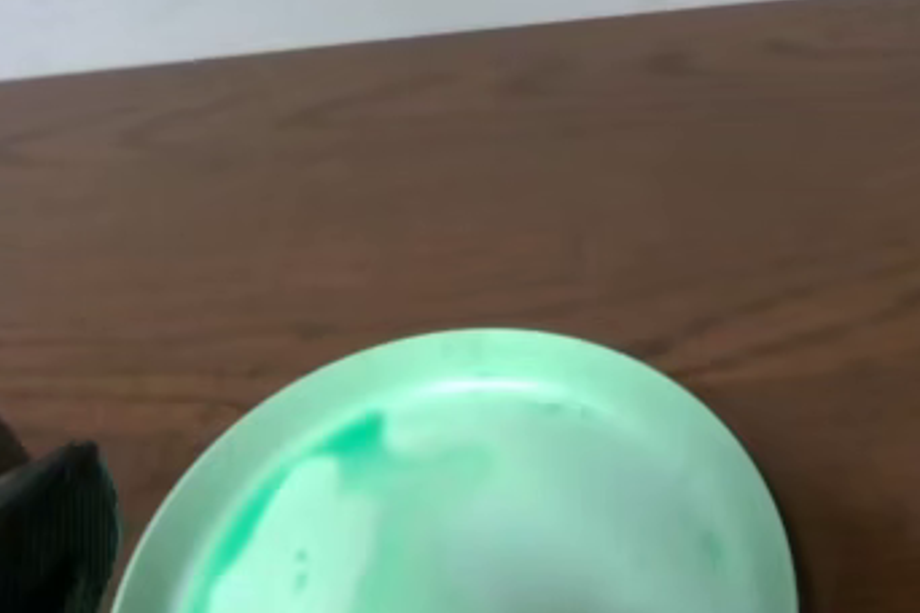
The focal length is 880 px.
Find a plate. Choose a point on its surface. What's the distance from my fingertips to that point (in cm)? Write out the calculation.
Where the fingertips would meet: pixel (528, 516), depth ≈ 9.5 cm
Plate: pixel (480, 512), depth ≈ 28.1 cm
Forward = object depth - fingertip depth = 28.1 - 9.5 = 18.6 cm
Right of the fingertips ≈ -1.6 cm
Down from the fingertips ≈ 6.7 cm
Total distance = sqrt(forward^2 + right^2 + down^2) = sqrt(18.6^2 + (-1.6)^2 + 6.7^2) = 19.8 cm
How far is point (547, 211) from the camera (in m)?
0.431
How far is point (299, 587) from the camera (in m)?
0.263
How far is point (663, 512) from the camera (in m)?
0.272
